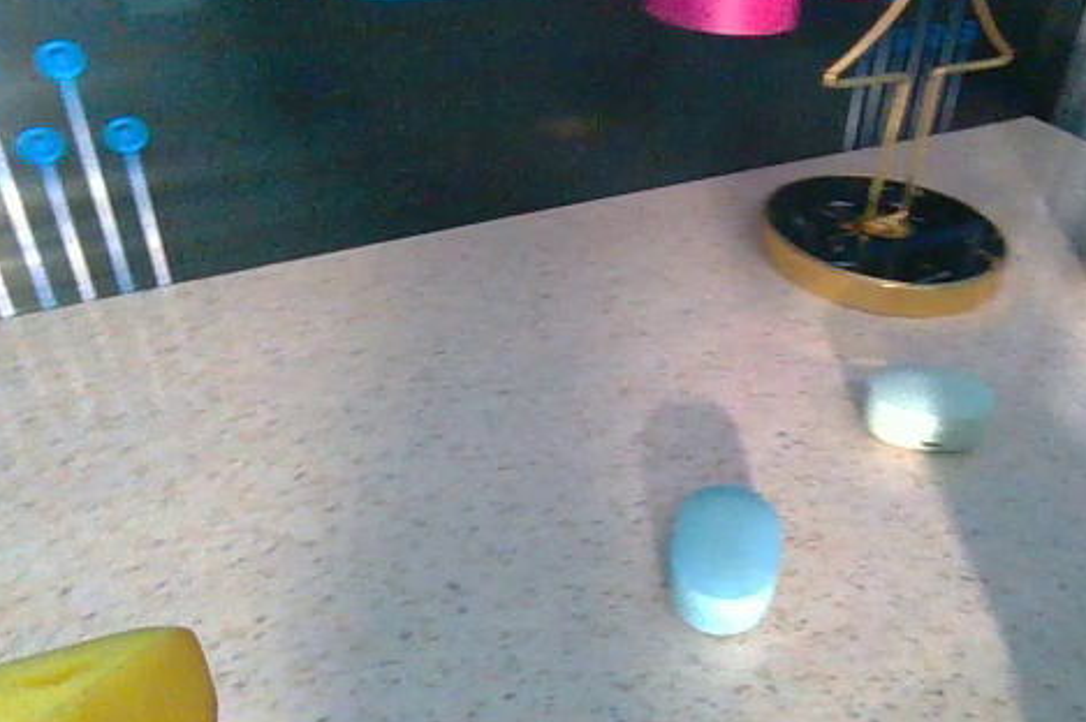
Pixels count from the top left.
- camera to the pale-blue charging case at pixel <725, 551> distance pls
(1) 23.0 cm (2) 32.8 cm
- (2) 32.8 cm
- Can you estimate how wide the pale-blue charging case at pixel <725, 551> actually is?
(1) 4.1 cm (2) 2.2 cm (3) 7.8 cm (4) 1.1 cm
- (1) 4.1 cm
